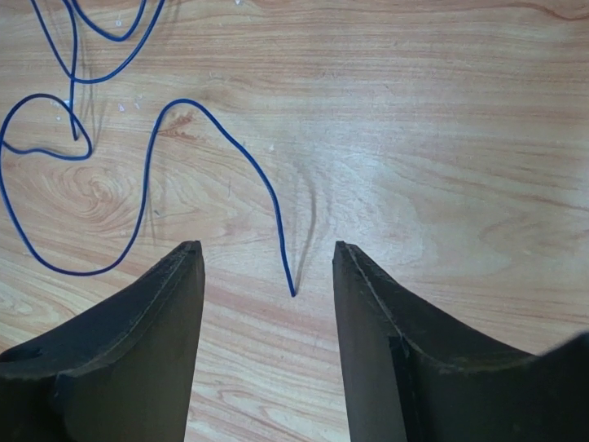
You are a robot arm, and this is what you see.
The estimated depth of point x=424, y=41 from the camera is 18.2 cm.
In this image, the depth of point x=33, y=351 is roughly 7.6 cm.
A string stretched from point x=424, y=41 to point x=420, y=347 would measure 13.6 cm.
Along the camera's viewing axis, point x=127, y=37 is 24.3 cm out.
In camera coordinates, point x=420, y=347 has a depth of 7.7 cm.
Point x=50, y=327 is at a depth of 31.6 cm.
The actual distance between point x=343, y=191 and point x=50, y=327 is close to 21.4 cm.
